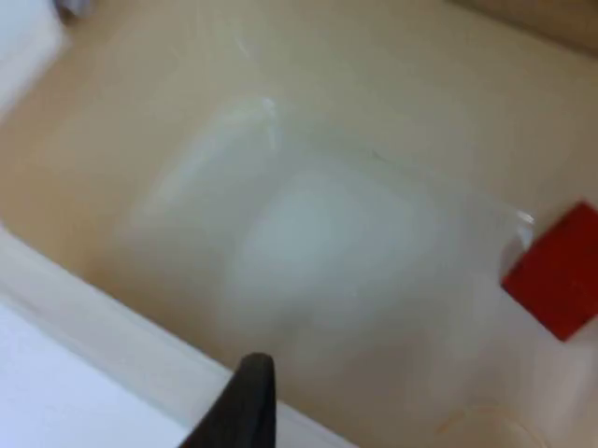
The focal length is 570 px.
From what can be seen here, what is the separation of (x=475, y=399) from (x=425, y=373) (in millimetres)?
30

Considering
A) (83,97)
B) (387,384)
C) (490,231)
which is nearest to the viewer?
(83,97)

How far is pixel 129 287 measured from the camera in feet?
1.175

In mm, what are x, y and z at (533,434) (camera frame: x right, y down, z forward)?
(131, 108, 320)

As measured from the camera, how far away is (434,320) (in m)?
0.352

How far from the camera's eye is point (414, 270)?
368 mm

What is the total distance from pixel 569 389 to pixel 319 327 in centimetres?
14.9

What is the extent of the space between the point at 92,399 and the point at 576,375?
0.277 meters

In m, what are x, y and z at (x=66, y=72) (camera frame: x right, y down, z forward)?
(-0.110, -0.080, 0.273)

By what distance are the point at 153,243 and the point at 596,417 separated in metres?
0.285

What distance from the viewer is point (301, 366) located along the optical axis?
33.6cm

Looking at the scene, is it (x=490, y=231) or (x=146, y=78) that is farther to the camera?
(x=490, y=231)

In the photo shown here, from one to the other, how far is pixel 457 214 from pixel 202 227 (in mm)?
172

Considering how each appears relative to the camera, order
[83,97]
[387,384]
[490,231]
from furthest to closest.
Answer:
[490,231] → [387,384] → [83,97]

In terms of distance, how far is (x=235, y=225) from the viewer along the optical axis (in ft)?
1.253

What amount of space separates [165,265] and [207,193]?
0.060 meters

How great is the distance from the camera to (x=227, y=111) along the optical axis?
414 millimetres

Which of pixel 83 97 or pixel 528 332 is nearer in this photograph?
pixel 83 97

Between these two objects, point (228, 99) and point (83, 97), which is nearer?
point (83, 97)

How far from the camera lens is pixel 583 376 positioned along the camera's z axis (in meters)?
0.337

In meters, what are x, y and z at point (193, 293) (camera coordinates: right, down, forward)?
(-0.065, 0.033, 0.357)

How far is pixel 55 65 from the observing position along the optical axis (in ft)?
0.868

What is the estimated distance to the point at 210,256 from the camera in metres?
0.370
